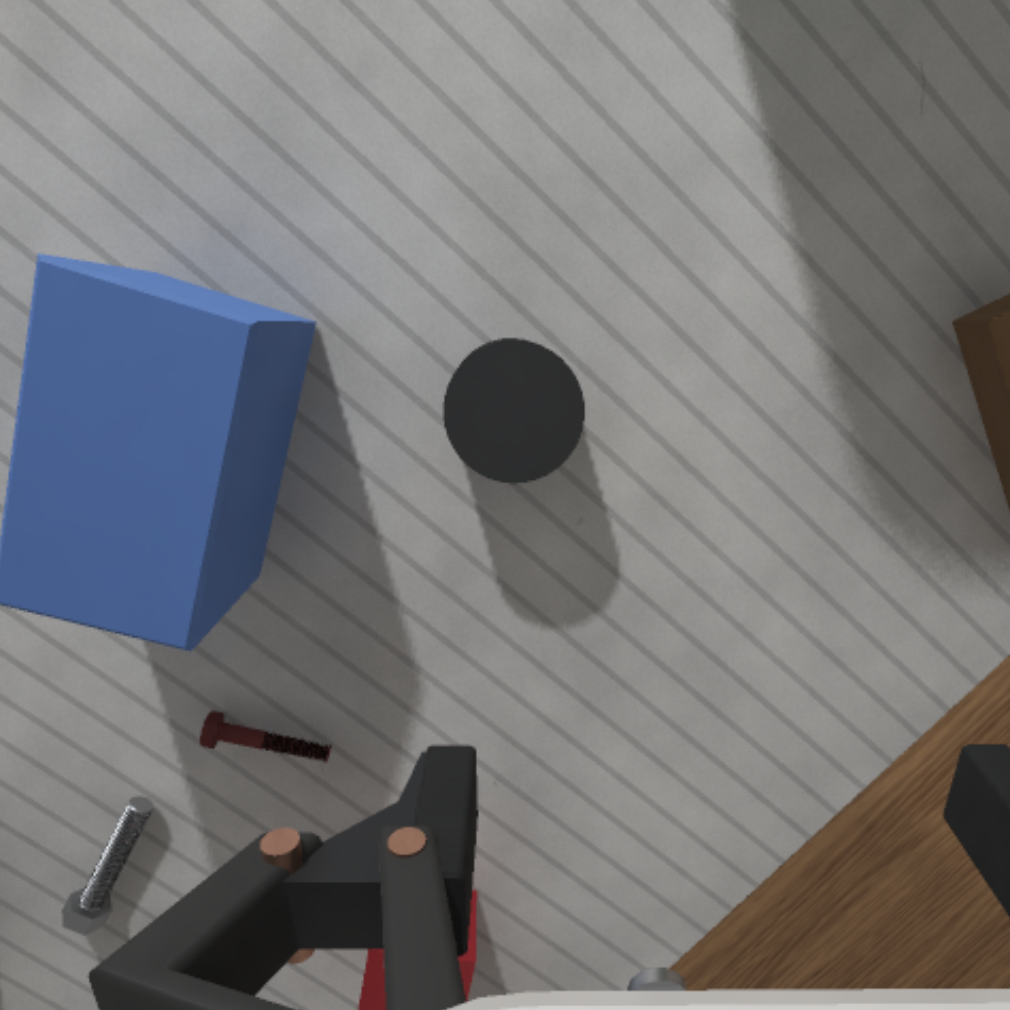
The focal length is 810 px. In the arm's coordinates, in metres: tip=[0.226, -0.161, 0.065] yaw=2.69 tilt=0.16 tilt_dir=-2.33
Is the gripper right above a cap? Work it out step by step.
Cap: pixel (513, 411)
Going straight down, the gripper lands at: (595, 542)
Error right in the image ≈ -0.027 m
Error up in the image ≈ 0.044 m
Image right, in the arm's axes = (cos(yaw), sin(yaw)) = (cos(2.69), sin(2.69)) = (-0.900, 0.436)
Image up, in the arm's axes = (-sin(yaw), cos(yaw)) = (-0.436, -0.900)
Move = error right × image right + error up × image up = -0.027 × (-0.900, 0.436) + 0.044 × (-0.436, -0.900) = (0.005, -0.051) m
New position = tip + move = (0.226, -0.161) + (0.005, -0.051) = (0.231, -0.212) m
Length of the move = √(0.005² + (-0.051)²) = 0.051 m
Lined up (within 0.02 m)? 0.051 ≥ 0.02, so no
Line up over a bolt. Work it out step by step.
Bolt: pixel (258, 738)
Going straight down, the gripper lands at: (595, 542)
Error right in the image ≈ -0.106 m
Error up in the image ≈ -0.060 m
Image right, in the arm's axes = (cos(yaw), sin(yaw)) = (cos(2.69), sin(2.69)) = (-0.900, 0.436)
Image up, in the arm's axes = (-sin(yaw), cos(yaw)) = (-0.436, -0.900)
Move = error right × image right + error up × image up = -0.106 × (-0.900, 0.436) + (-0.060) × (-0.436, -0.900) = (0.122, 0.008) m
New position = tip + move = (0.226, -0.161) + (0.122, 0.008) = (0.348, -0.153) m
Length of the move = √(0.122² + 0.008²) = 0.122 m
Lined up already (within 0.02 m)? 0.122 ≥ 0.02, so no
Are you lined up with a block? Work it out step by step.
Block: pixel (145, 449)
Going straight down, the gripper lands at: (595, 542)
Error right in the image ≈ -0.107 m
Error up in the image ≈ 0.038 m
Image right, in the arm's axes = (cos(yaw), sin(yaw)) = (cos(2.69), sin(2.69)) = (-0.900, 0.436)
Image up, in the arm's axes = (-sin(yaw), cos(yaw)) = (-0.436, -0.900)
Move = error right × image right + error up × image up = -0.107 × (-0.900, 0.436) + 0.038 × (-0.436, -0.900) = (0.080, -0.081) m
New position = tip + move = (0.226, -0.161) + (0.080, -0.081) = (0.306, -0.242) m
Length of the move = √(0.080² + (-0.081)²) = 0.114 m
Lined up (within 0.02 m)? 0.114 ≥ 0.02, so no
